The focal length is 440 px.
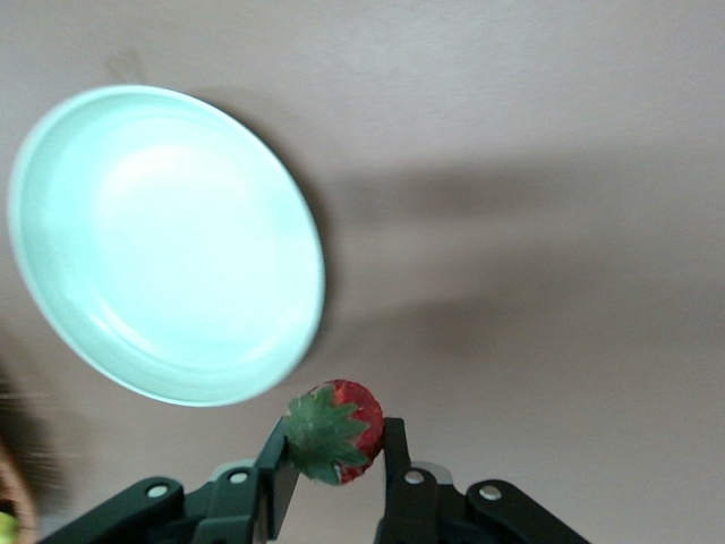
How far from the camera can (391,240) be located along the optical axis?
25.7cm

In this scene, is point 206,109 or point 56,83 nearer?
point 206,109

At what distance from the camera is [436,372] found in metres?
0.280

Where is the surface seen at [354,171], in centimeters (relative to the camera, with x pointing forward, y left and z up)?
(24.7, 0.7, 5.9)

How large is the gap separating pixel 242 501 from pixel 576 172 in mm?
214

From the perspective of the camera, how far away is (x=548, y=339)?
0.260 metres

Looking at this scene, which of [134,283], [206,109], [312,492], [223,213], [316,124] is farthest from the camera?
[312,492]

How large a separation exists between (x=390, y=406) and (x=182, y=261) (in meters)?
0.166

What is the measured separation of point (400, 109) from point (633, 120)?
0.380 ft

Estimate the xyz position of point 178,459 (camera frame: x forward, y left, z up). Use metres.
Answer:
(0.348, 0.150, -0.146)

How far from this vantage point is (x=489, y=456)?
29.4 cm

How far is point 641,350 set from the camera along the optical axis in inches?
9.92

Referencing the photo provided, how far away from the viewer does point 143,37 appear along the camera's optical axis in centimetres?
24.3

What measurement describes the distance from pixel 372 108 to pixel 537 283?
0.134m

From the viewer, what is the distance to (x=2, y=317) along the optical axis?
0.332m

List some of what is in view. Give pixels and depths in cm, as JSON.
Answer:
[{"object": "plate", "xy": [171, 244], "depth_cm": 27.8}]

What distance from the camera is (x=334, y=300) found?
276mm

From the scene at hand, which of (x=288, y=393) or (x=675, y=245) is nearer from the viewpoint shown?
(x=675, y=245)
